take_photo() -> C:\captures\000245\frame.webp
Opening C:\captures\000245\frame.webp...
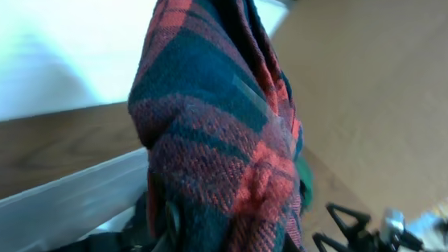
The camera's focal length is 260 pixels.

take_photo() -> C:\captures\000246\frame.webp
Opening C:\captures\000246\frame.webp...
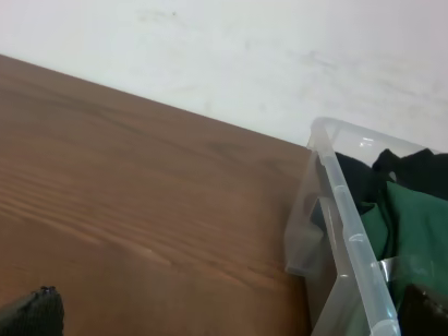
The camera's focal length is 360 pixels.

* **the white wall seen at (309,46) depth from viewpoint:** 54.0 cm
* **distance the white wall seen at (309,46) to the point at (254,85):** 10.3 cm
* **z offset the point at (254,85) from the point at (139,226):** 23.1 cm
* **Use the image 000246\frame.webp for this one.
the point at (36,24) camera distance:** 57.7 cm
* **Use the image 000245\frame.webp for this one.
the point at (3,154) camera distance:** 44.5 cm
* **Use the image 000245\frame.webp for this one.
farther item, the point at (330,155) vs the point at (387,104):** The point at (330,155)
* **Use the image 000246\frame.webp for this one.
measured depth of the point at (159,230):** 35.2 cm
